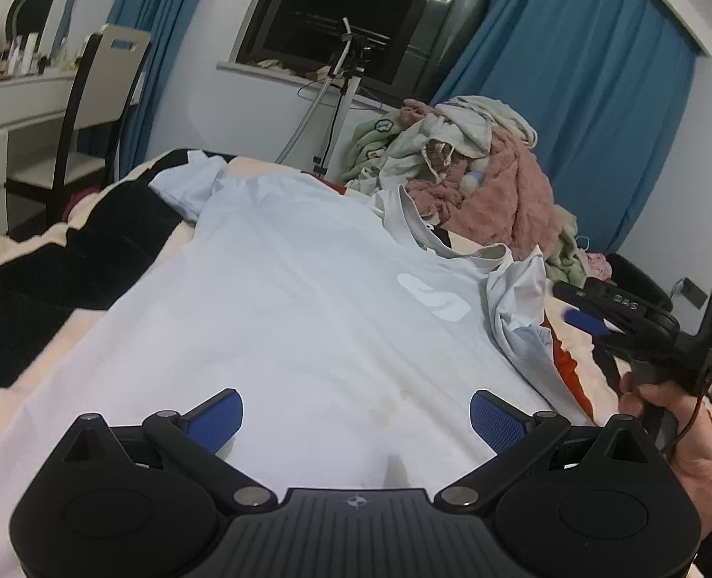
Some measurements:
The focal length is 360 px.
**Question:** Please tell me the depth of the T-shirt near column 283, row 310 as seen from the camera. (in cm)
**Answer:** 29.3 centimetres.

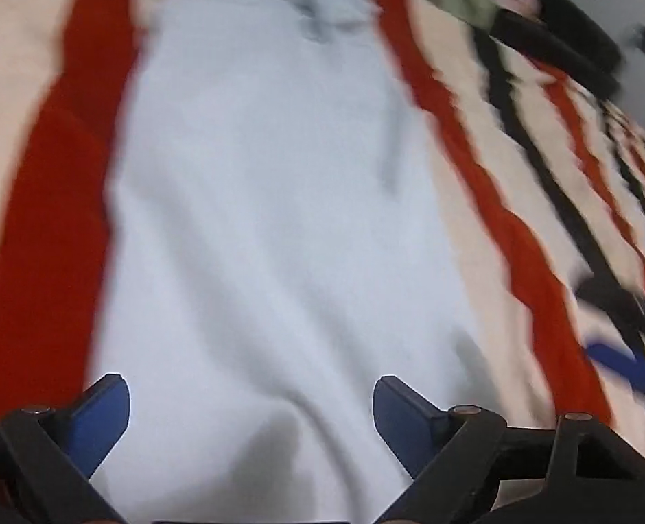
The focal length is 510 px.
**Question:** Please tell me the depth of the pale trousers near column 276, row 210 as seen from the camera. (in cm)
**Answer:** 30.2 centimetres.

